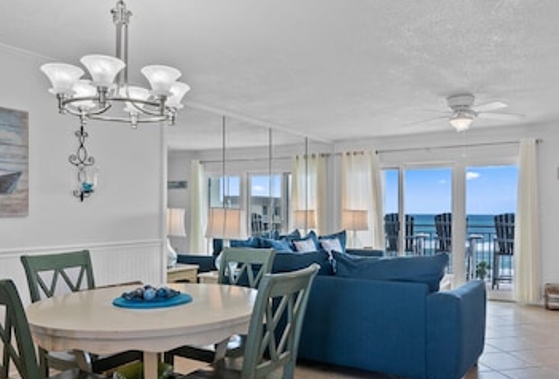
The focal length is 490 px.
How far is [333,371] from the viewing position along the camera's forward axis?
3.70m

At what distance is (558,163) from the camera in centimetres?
617

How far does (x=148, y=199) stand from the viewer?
462cm

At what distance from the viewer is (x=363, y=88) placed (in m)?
4.58

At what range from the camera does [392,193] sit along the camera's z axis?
7.45 metres

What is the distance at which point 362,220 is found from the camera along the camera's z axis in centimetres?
701

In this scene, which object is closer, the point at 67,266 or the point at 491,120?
the point at 67,266

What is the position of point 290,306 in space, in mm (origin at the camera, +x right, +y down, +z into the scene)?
(54, 545, 2236)

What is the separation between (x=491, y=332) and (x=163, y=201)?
358 cm

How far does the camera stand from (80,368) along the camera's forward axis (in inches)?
94.7

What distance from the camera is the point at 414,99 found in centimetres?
494

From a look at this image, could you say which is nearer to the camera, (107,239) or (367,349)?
(367,349)

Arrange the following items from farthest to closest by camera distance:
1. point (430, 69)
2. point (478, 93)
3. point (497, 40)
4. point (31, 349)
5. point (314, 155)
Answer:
point (314, 155), point (478, 93), point (430, 69), point (497, 40), point (31, 349)

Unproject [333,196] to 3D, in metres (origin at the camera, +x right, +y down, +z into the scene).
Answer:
(0.89, 0.12, 7.87)

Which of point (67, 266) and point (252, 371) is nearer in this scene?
point (252, 371)

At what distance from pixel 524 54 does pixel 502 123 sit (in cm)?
295

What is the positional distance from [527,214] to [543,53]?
3.31m

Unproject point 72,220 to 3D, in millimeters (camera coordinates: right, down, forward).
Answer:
(-1652, 253, 3951)

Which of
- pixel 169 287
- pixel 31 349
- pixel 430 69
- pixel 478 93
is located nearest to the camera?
pixel 31 349

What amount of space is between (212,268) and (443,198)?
11.5 feet

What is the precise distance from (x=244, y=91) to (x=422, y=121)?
251 centimetres

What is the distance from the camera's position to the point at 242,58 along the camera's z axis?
3708mm

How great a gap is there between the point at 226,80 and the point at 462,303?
2663mm
